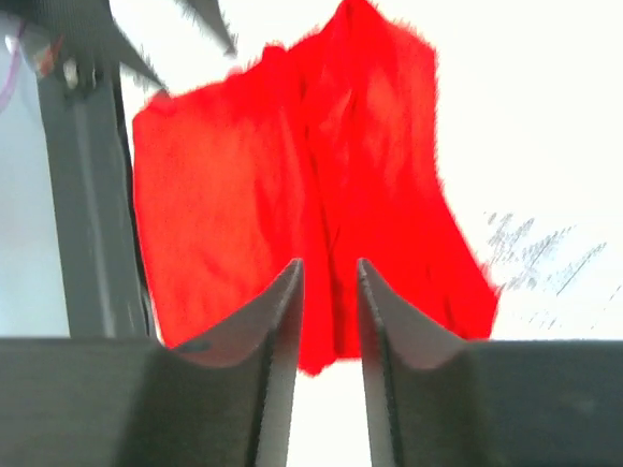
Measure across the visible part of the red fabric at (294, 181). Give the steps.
Real size ~ 21.2 cm
Edges: (263, 54), (339, 358)
Size in pixels = sqrt((339 - 263)**2 + (358 - 54)**2) = 313 px
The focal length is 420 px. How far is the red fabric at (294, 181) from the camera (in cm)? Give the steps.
Depth = focal length * real size / size in pixels = 420 * 21.2 / 313 = 28.4 cm
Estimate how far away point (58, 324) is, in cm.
46.0
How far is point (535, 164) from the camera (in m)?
0.235
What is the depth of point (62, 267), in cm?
45.9
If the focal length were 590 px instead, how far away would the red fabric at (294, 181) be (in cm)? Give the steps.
Depth = focal length * real size / size in pixels = 590 * 21.2 / 313 = 40.0 cm
